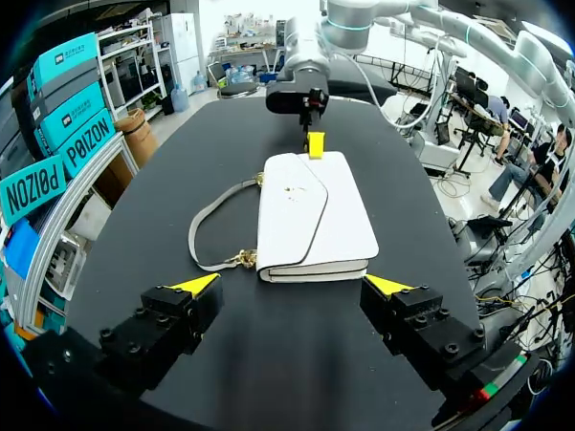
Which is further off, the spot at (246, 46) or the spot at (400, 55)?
the spot at (246, 46)
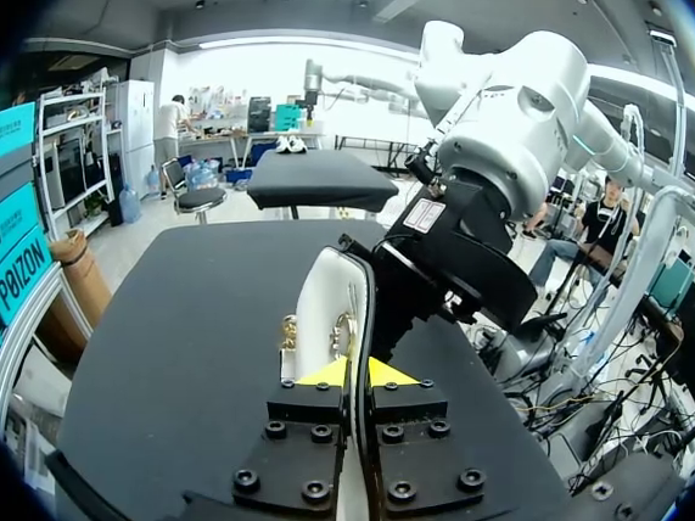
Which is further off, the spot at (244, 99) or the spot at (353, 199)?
the spot at (244, 99)
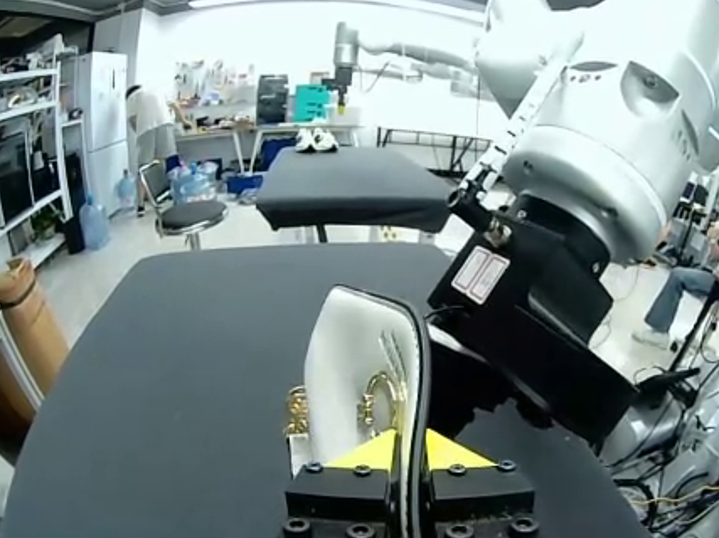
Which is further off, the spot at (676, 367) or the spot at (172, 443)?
the spot at (676, 367)
